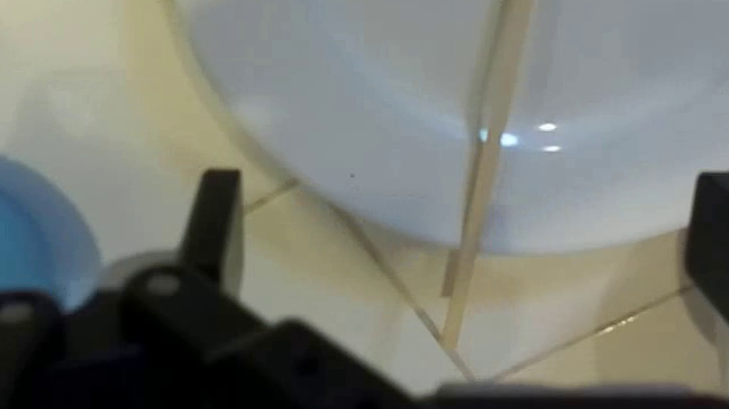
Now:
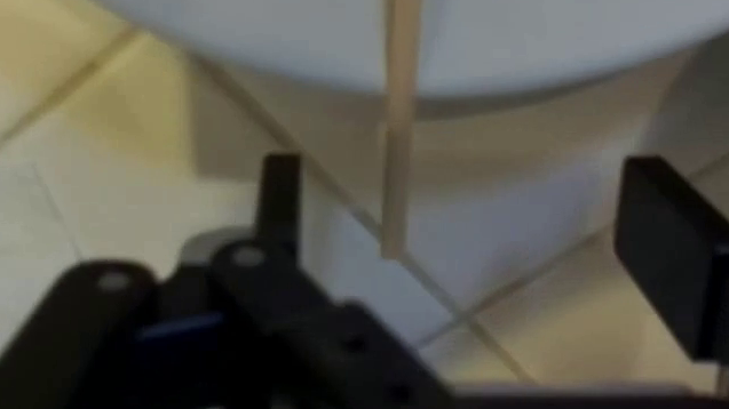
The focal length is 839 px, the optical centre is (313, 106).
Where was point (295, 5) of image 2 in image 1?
[413, 189]
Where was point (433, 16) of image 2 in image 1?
[495, 204]
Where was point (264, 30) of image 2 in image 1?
[392, 202]
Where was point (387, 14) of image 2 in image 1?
[467, 200]
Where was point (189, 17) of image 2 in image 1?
[348, 191]
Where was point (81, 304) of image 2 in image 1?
on the gripper
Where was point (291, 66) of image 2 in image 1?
[405, 225]
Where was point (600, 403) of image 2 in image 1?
on the gripper
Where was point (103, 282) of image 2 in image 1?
on the gripper
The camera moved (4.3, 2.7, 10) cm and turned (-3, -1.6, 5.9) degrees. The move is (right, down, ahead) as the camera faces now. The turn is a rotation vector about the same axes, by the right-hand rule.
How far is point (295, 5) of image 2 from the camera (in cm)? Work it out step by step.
Same point in image 1: (413, 189)
Lens distortion: small
Corrected for the turn = (413, 189) rotated by (3, 1.6, -5.9) degrees = (442, 133)
Shift in x = 442 - 295 = 147 px
Pixels from centre = 442 - 313 = 129 px
Depth = (focal length * move right - pixels from centre * move ahead) / shift = (839 * 4.3 - 129 * 10) / 147 = (3607.7 - 1290) / 147 = 2317.7 / 147 = 15.8 cm
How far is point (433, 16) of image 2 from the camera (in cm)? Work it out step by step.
Same point in image 1: (495, 204)
Lens distortion: small
Corrected for the turn = (495, 204) rotated by (3, 1.6, -5.9) degrees = (526, 140)
Shift in y = 140 - 16 = 124 px
Pixels from centre = 140 - 106 = 34 px
Depth = (focal length * move down - pixels from centre * move ahead) / shift = (839 * 2.7 - 34 * 10) / 124 = (2265.3 - 340) / 124 = 1925.3 / 124 = 15.5 cm
